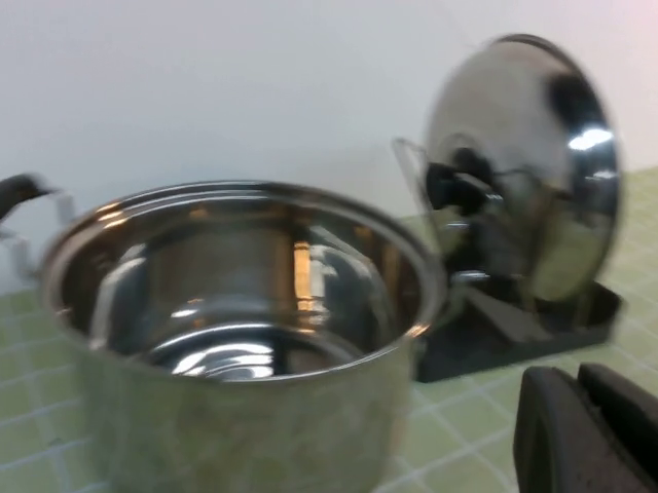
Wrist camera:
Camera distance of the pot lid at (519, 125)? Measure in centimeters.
Close to 44.5 centimeters.
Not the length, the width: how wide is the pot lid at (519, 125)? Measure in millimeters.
I'd estimate 128 millimeters.
